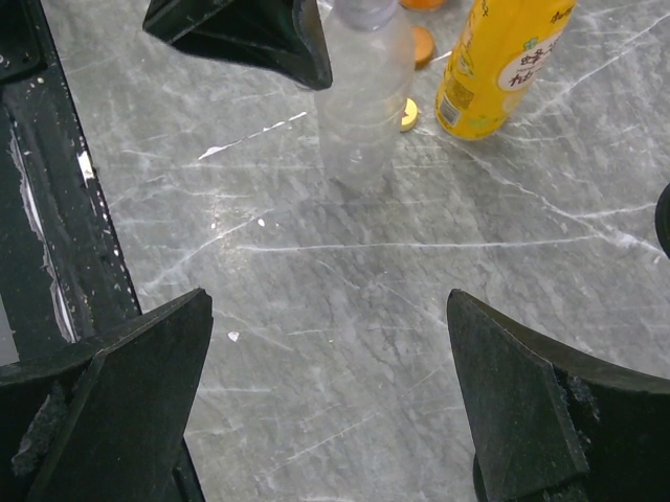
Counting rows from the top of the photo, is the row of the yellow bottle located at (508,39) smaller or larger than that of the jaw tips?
smaller
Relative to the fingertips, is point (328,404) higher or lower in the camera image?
lower
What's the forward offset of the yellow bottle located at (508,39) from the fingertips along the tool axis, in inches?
7 in
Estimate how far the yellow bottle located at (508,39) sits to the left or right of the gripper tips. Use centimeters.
right by 11 cm
